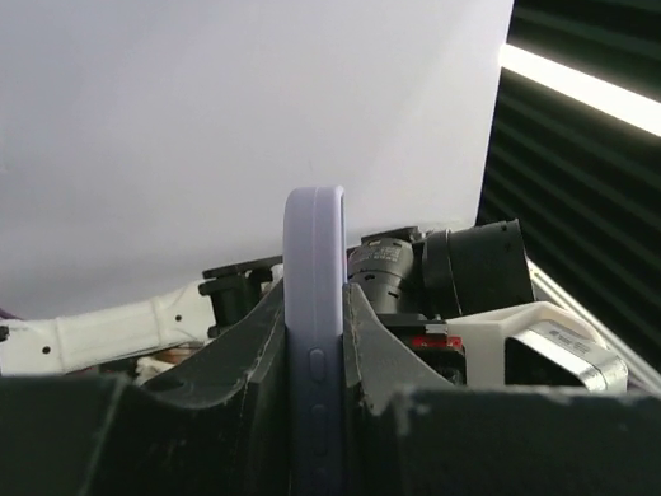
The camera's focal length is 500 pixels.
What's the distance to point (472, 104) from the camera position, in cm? 91.8
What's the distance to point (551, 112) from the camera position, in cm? 253.8
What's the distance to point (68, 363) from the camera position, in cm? 46.0
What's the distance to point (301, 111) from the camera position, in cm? 79.5
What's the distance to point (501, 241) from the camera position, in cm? 26.6
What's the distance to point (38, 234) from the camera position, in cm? 73.7
